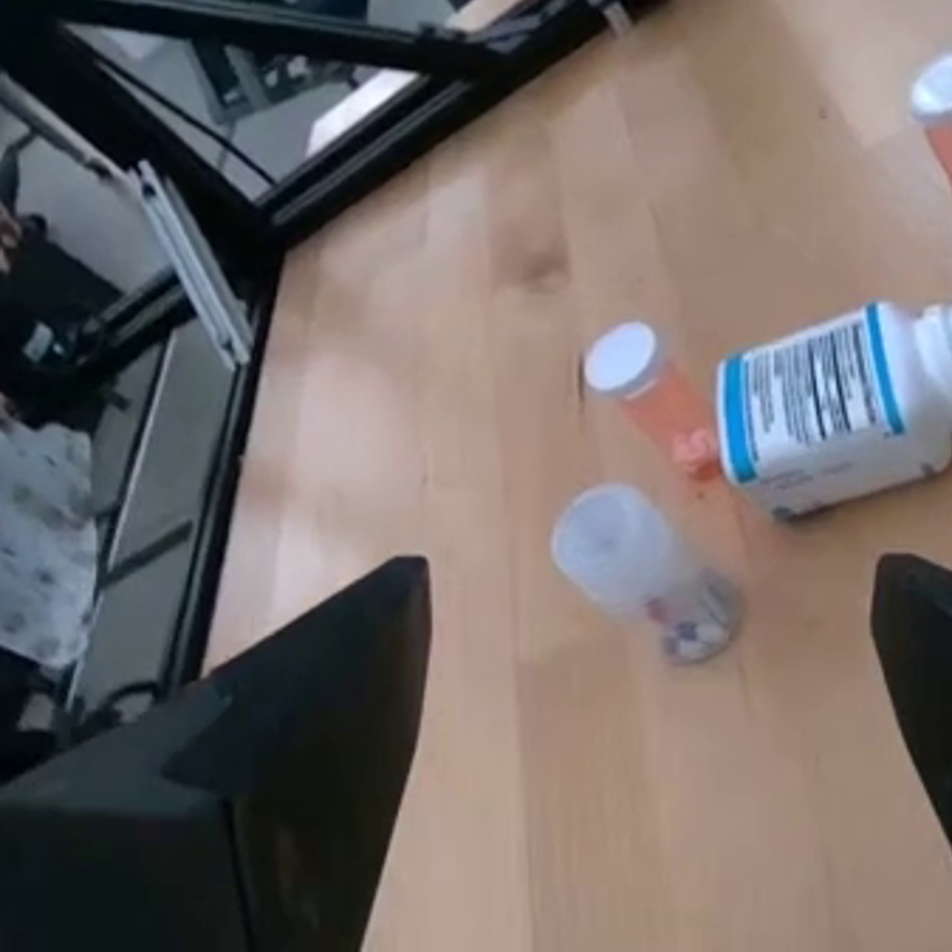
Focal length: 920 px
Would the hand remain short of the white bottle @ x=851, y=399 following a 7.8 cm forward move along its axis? Yes
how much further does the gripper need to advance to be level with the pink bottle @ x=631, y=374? 18.2 cm
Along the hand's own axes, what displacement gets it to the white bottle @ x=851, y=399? 6.6 cm right; 2.5 cm down; 15.5 cm forward
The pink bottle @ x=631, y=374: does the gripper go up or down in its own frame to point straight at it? Down
